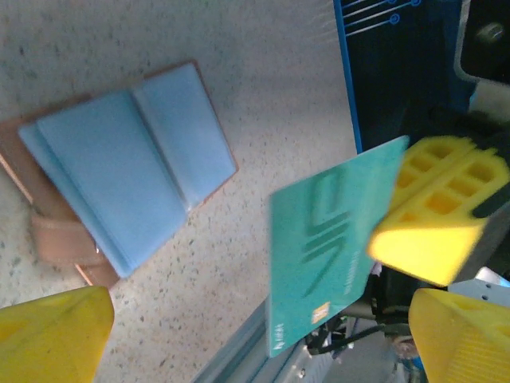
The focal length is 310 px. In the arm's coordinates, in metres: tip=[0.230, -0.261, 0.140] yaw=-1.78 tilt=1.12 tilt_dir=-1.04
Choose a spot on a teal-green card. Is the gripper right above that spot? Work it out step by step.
Teal-green card: at (327, 255)
Where the gripper would land: (58, 278)
Gap right in the image ≈ 0.025 m
Gap up in the image ≈ 0.013 m
Image right, in the arm's axes = (cos(yaw), sin(yaw)) = (cos(-1.78), sin(-1.78)) = (-0.208, -0.978)
Image up, in the arm's axes = (-sin(yaw), cos(yaw)) = (0.978, -0.208)
Move = gap right × image right + gap up × image up = 0.025 × (-0.208, -0.978) + 0.013 × (0.978, -0.208) = (0.008, -0.027) m
New position = tip + move = (0.230, -0.261) + (0.008, -0.027) = (0.238, -0.288) m
Length of the move = √(0.008² + (-0.027)²) = 0.028 m
Lined up (within 0.02 m)? 0.028 ≥ 0.02, so no
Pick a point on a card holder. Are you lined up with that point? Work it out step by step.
Card holder: at (120, 183)
Where the gripper would land: (58, 278)
Gap right in the image ≈ 0.023 m
Gap up in the image ≈ 0.053 m
Image right, in the arm's axes = (cos(yaw), sin(yaw)) = (cos(-1.78), sin(-1.78)) = (-0.208, -0.978)
Image up, in the arm's axes = (-sin(yaw), cos(yaw)) = (0.978, -0.208)
Move = gap right × image right + gap up × image up = 0.023 × (-0.208, -0.978) + 0.053 × (0.978, -0.208) = (0.047, -0.034) m
New position = tip + move = (0.230, -0.261) + (0.047, -0.034) = (0.277, -0.295) m
Length of the move = √(0.047² + (-0.034)²) = 0.058 m
Lined up (within 0.02 m)? 0.058 ≥ 0.02, so no
